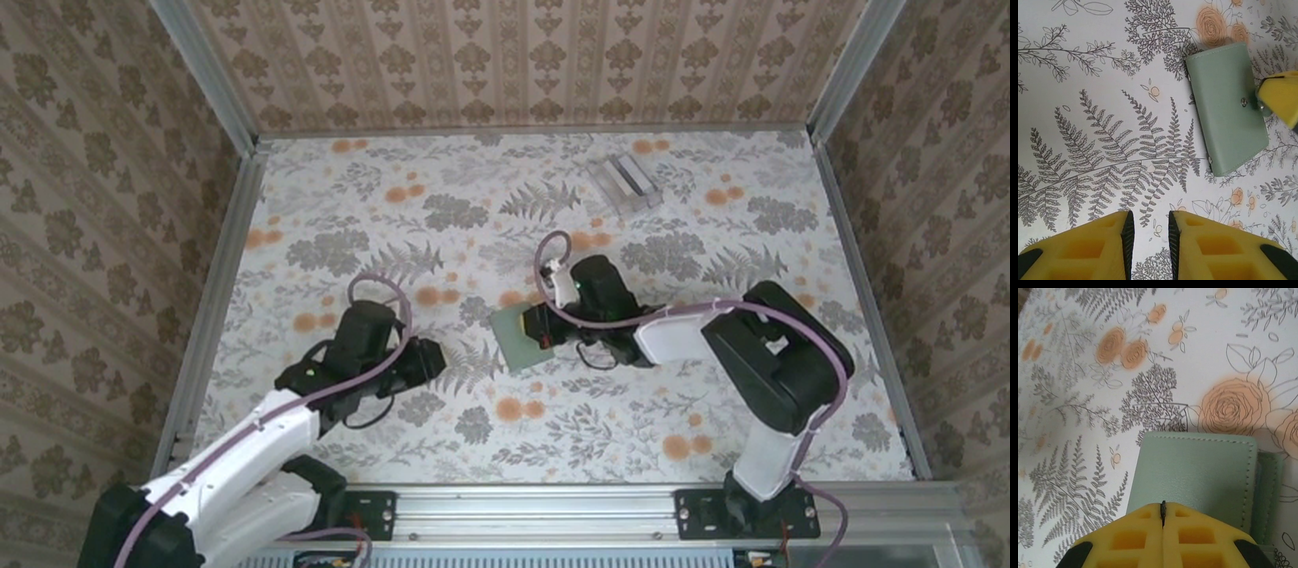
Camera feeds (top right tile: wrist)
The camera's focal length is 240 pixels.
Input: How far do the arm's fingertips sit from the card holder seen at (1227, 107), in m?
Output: 0.139
